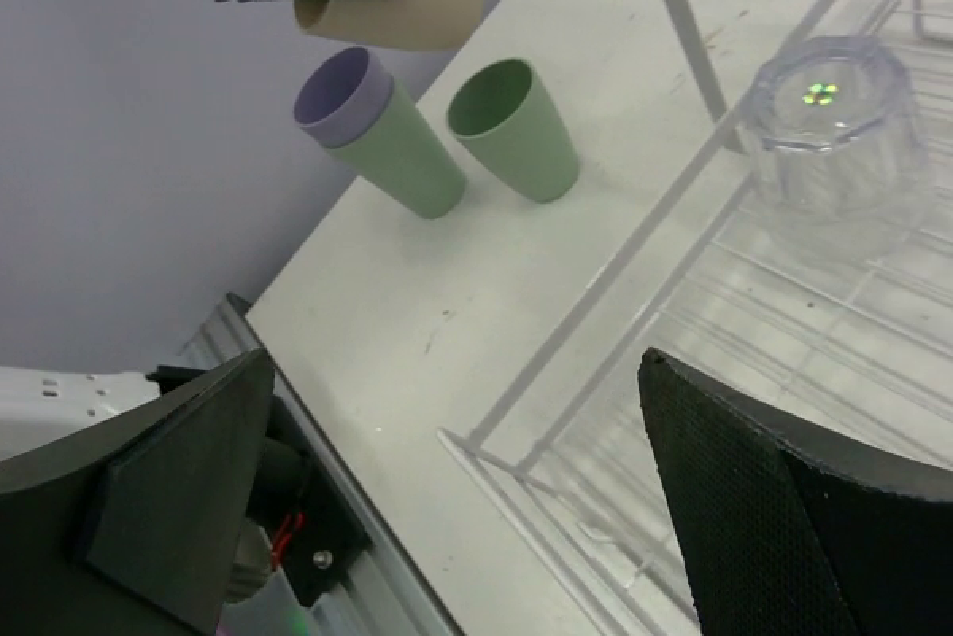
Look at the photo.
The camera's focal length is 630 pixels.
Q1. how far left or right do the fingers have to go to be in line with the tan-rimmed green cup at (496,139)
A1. right: 29 mm

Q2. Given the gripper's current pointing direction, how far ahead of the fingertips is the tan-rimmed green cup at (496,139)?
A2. 286 mm

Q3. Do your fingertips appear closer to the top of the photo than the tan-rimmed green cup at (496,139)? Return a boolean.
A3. false

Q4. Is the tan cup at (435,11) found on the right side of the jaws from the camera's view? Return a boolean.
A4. false

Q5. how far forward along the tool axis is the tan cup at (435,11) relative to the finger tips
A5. 279 mm

